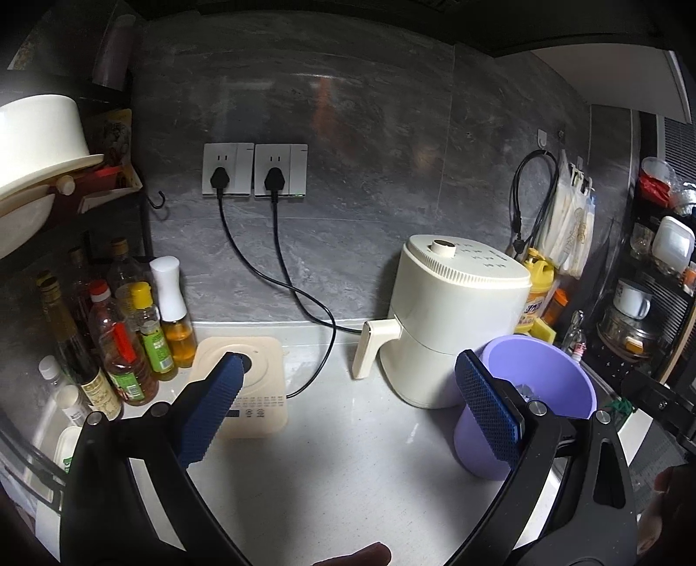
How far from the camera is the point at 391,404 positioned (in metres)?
0.430

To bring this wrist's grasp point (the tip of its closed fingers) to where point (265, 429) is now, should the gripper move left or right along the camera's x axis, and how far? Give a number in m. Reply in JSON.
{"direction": "left", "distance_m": 0.117}

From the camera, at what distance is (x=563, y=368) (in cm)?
30.1

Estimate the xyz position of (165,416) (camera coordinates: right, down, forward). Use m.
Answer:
(-0.056, 0.042, 0.061)

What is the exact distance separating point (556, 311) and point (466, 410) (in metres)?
0.603

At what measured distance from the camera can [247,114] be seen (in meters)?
0.351

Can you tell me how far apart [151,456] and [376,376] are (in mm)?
481

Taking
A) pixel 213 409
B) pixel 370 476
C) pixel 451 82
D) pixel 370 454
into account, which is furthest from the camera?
pixel 451 82

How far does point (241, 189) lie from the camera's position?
15.52 inches

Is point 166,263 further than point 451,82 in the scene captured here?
No

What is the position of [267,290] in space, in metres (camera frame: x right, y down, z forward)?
(-0.153, 0.020, 0.496)

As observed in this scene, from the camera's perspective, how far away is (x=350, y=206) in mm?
464

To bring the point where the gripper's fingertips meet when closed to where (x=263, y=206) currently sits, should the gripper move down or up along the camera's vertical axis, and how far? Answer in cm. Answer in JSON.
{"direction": "up", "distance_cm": 15.9}

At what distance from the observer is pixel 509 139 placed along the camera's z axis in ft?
1.535

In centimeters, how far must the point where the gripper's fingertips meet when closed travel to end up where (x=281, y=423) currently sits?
28.9

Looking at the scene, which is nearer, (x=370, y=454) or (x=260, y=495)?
(x=260, y=495)

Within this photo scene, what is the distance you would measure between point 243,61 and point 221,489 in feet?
2.092

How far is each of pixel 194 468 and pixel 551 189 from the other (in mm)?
963

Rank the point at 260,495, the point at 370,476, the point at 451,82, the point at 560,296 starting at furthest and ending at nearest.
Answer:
1. the point at 560,296
2. the point at 451,82
3. the point at 370,476
4. the point at 260,495

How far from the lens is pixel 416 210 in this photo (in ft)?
1.634

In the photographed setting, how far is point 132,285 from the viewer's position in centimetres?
32.3

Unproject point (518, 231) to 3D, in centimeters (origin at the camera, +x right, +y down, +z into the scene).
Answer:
(42.8, -12.0, 56.2)

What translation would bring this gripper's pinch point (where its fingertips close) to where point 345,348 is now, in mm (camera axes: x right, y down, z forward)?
(-5, 113, 427)

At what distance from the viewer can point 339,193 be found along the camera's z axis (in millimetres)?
450

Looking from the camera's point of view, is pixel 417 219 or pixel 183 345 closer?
pixel 183 345

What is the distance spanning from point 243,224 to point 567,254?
31.12 inches

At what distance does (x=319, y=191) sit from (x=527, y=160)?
50.9 centimetres
